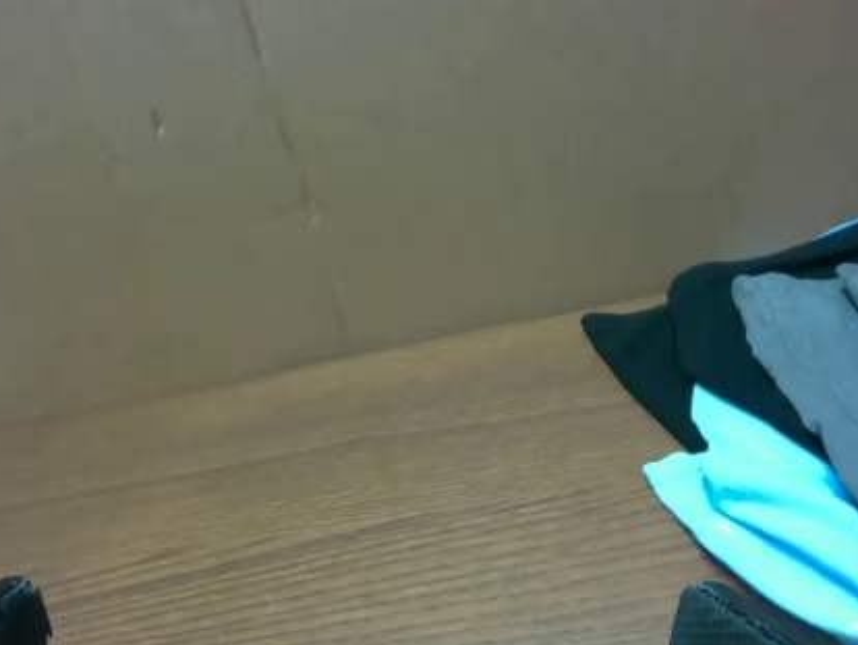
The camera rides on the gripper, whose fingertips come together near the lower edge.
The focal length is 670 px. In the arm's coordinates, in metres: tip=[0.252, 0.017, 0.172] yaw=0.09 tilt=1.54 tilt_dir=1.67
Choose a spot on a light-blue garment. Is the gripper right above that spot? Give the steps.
Light-blue garment: at (798, 550)
Going straight down, the gripper lands: below the image
Error right in the image ≈ 0.155 m
Error up in the image ≈ 0.163 m
Image right, in the arm's axes = (cos(yaw), sin(yaw)) = (cos(0.09), sin(0.09)) = (0.996, 0.090)
Image up, in the arm's axes = (-sin(yaw), cos(yaw)) = (-0.090, 0.996)
Move = error right × image right + error up × image up = 0.155 × (0.996, 0.090) + 0.163 × (-0.090, 0.996) = (0.140, 0.176) m
Target = tip + move = (0.252, 0.017) + (0.140, 0.176) = (0.392, 0.193) m
Length of the move = √(0.140² + 0.176²) = 0.225 m
Lined up (within 0.02 m)? 0.225 ≥ 0.02, so no
